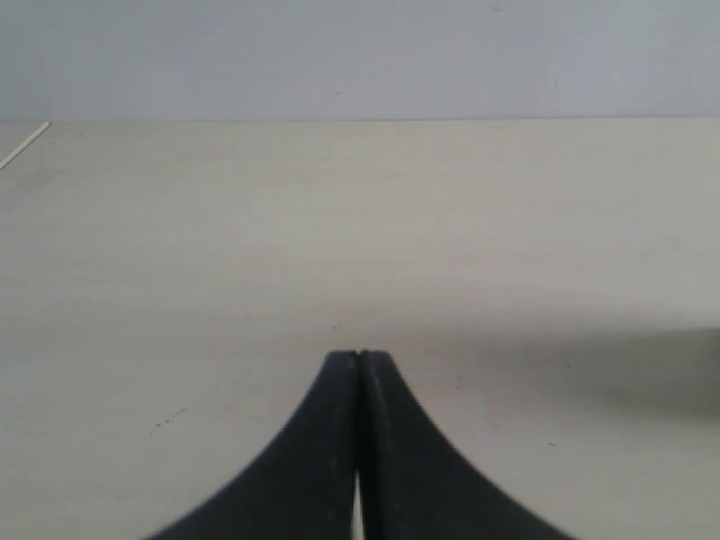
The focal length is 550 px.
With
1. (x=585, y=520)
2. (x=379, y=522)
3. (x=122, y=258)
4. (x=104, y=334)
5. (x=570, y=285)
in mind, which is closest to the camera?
(x=379, y=522)

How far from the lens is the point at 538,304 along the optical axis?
15.49 inches

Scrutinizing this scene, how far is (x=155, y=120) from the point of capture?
660mm

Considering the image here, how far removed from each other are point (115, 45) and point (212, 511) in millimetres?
645

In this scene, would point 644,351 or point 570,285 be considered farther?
point 570,285

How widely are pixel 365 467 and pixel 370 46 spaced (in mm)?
573

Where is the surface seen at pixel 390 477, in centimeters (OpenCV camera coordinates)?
(0.4, 3.0, 7.2)

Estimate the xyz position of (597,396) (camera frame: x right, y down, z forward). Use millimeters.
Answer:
(141, 89, 328)

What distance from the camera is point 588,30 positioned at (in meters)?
0.60

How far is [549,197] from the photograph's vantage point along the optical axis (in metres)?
0.51

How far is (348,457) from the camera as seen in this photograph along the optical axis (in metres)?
0.08

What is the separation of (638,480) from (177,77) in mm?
577

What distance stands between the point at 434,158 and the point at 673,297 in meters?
0.27

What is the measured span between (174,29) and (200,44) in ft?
0.10

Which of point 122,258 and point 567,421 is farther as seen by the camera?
point 122,258

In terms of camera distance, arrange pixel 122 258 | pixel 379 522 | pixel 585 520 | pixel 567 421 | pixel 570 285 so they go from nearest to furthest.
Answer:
pixel 379 522 < pixel 585 520 < pixel 567 421 < pixel 570 285 < pixel 122 258

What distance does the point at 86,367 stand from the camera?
35.2cm

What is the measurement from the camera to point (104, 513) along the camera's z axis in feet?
0.90

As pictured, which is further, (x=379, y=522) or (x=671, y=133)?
(x=671, y=133)

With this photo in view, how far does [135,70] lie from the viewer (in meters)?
0.62

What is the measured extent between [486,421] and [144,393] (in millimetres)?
202

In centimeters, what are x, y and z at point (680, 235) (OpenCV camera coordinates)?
(26.5, -0.8, 46.1)

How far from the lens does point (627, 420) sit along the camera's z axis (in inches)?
12.38
